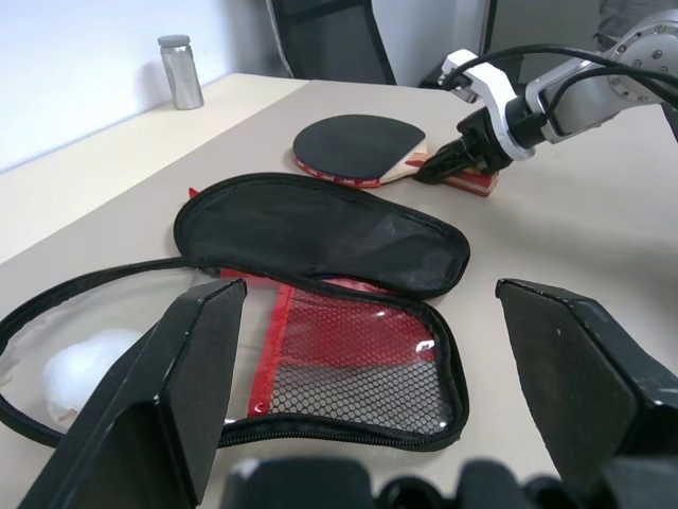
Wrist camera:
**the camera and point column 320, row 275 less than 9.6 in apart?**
no

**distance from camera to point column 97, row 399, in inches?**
2.4 in

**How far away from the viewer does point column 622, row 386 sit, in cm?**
6.1 cm

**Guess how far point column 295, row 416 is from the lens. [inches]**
7.9 in

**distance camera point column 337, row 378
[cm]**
24.3 cm

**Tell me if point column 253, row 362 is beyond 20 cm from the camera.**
yes

